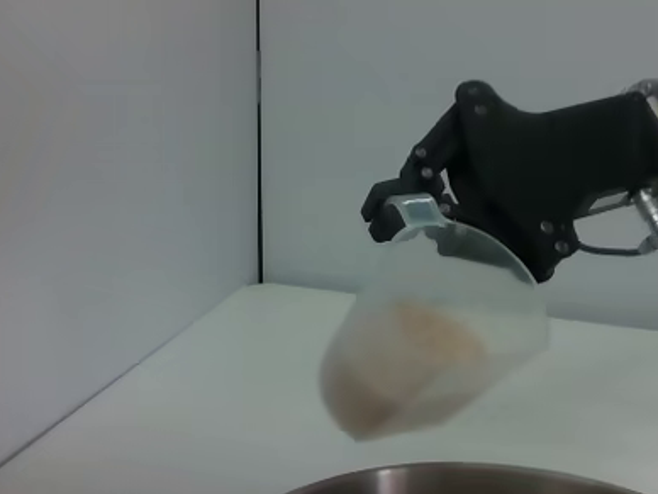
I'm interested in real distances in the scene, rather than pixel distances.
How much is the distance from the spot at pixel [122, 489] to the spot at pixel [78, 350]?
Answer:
Approx. 124 millimetres.
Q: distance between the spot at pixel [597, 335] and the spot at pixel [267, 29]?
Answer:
Approx. 373 millimetres.
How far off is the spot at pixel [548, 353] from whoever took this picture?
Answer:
Approx. 782 millimetres.
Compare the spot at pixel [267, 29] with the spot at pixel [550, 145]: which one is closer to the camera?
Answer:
The spot at pixel [550, 145].
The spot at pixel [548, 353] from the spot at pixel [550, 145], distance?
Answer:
Approx. 369 millimetres.
